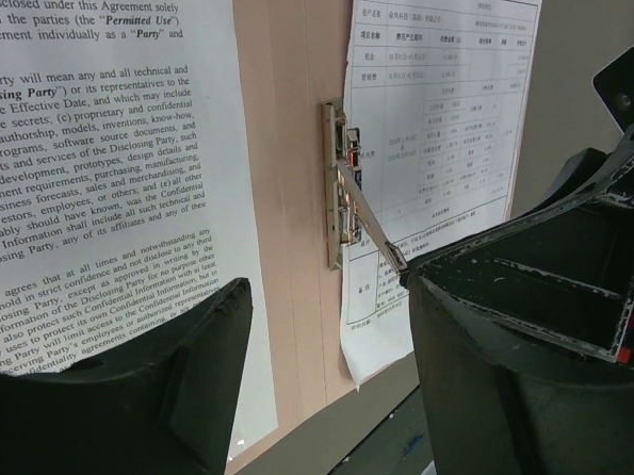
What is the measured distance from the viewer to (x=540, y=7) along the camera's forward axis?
317mm

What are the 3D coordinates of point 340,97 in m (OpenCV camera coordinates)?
(0.012, -0.074, 0.218)

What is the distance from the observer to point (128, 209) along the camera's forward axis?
16.6cm

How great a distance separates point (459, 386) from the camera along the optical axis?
0.294 ft

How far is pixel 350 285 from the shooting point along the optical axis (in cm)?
26.6

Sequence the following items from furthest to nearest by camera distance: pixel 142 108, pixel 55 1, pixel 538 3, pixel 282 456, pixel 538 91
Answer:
pixel 538 91 > pixel 538 3 > pixel 282 456 > pixel 142 108 > pixel 55 1

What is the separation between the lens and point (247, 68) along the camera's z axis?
0.591 feet

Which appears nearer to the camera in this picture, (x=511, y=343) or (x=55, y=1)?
(x=511, y=343)

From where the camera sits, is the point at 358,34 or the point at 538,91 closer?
the point at 358,34

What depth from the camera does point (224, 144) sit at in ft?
0.60

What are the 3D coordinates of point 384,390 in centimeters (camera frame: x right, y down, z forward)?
(5.4, 12.3, 33.4)

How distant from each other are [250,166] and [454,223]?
0.635 feet

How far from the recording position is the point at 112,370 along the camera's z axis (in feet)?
0.23

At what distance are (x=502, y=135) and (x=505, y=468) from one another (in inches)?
12.48

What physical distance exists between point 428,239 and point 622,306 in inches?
6.52

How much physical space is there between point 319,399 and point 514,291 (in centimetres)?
16.7

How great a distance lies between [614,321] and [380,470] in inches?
11.11

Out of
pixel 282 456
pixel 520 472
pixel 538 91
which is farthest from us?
pixel 538 91

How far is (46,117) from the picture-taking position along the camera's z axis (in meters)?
0.14

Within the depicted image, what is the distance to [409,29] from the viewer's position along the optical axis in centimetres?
23.3

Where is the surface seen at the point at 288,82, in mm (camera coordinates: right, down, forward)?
(-14, -73, 195)

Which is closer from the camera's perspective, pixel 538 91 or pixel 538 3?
pixel 538 3

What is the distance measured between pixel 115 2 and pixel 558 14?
1.154ft
